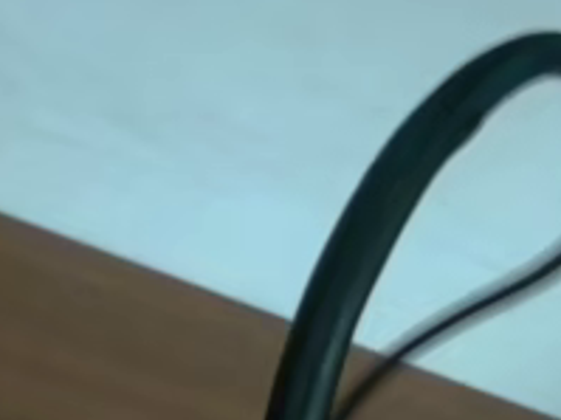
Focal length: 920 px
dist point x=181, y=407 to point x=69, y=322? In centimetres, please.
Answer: 9.3 centimetres
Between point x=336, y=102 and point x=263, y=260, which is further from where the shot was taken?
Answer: Point x=263, y=260
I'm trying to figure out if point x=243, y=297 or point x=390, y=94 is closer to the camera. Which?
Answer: Point x=390, y=94
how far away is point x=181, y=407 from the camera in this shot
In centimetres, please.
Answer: 59.8 centimetres
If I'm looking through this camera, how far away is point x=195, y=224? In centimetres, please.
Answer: 63.0 centimetres
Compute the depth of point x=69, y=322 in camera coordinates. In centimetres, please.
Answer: 60.2 centimetres
